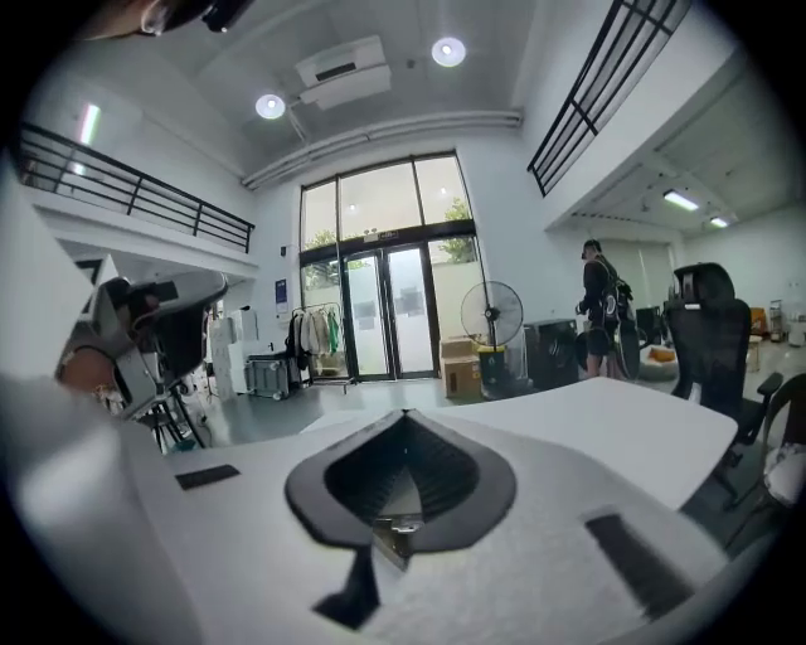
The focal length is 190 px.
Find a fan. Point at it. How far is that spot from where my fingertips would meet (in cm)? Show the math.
Where the fingertips would meet: pixel (393, 406), depth ~ 10.7 cm
Fan: pixel (491, 305), depth ~ 229.7 cm
Ahead = object depth - fingertip depth = 229.7 - 10.7 = 219.0 cm
Right of the fingertips ~ 111.7 cm
Down from the fingertips ~ -20.3 cm
Distance = sqrt(ahead**2 + right**2 + down**2) = sqrt(219.0**2 + 111.7**2 + (-20.3)**2) = 246.7 cm
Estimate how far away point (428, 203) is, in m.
3.368
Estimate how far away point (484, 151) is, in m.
2.913
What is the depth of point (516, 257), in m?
2.874
